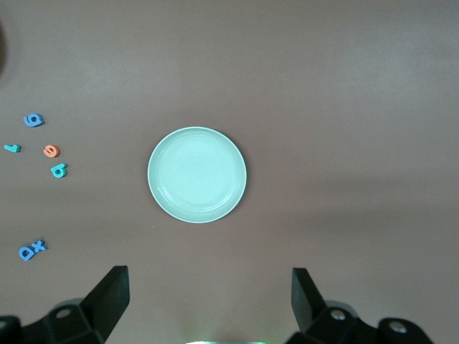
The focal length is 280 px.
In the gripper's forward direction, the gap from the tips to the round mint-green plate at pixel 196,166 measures 41.5 cm.
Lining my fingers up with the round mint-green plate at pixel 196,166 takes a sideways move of 5.6 cm left.
